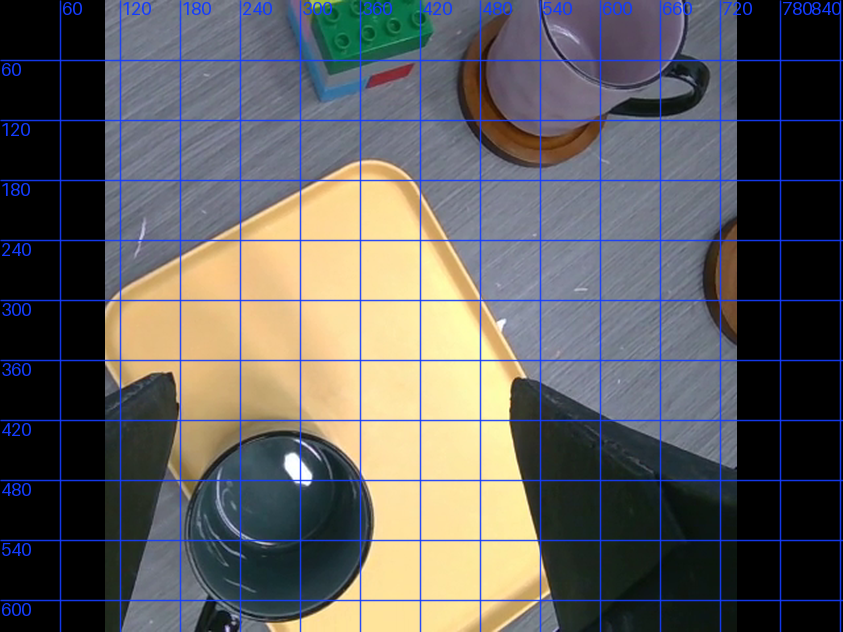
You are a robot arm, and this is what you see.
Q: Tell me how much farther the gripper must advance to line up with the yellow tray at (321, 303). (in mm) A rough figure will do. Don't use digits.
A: one hundred sixty-two millimetres
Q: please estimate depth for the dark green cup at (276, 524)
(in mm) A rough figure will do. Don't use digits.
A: three hundred forty-six millimetres
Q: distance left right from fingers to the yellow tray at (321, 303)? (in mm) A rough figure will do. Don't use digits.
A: left: sixteen millimetres
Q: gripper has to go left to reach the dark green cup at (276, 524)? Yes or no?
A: yes
